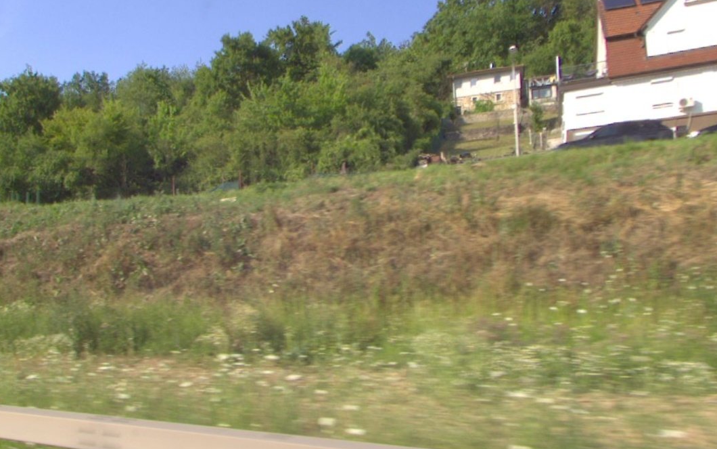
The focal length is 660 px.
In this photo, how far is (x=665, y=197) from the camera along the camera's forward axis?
65.1 ft

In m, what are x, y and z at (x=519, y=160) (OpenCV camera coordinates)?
(5.85, -2.19, 26.25)

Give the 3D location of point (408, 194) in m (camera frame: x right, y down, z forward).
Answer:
(1.63, -0.96, 23.56)

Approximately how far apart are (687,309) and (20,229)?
23.7 meters

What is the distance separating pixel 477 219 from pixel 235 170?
2917 centimetres

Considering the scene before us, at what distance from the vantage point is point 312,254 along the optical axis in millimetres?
19941

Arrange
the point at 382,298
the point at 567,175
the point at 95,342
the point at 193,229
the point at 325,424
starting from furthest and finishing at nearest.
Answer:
1. the point at 567,175
2. the point at 193,229
3. the point at 382,298
4. the point at 95,342
5. the point at 325,424

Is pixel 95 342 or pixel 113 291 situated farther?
pixel 113 291

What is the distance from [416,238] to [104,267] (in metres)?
9.95

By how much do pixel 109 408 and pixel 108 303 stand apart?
10631 mm

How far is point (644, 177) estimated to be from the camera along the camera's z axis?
71.0ft

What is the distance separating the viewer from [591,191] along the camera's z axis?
21.1 m

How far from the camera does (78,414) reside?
25.1 ft

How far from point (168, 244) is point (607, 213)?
1320 centimetres

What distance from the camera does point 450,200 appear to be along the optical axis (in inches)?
812

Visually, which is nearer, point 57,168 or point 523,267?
point 523,267

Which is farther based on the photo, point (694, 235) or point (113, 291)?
point (113, 291)

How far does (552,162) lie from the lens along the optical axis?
25.0 m

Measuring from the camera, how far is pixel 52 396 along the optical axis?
7.84m

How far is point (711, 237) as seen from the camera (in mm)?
18314

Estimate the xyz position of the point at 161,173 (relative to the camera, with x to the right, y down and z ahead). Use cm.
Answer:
(-1513, -377, 5012)

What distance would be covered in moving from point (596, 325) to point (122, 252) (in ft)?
48.5

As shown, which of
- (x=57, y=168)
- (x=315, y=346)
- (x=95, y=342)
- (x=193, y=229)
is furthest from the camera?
(x=57, y=168)
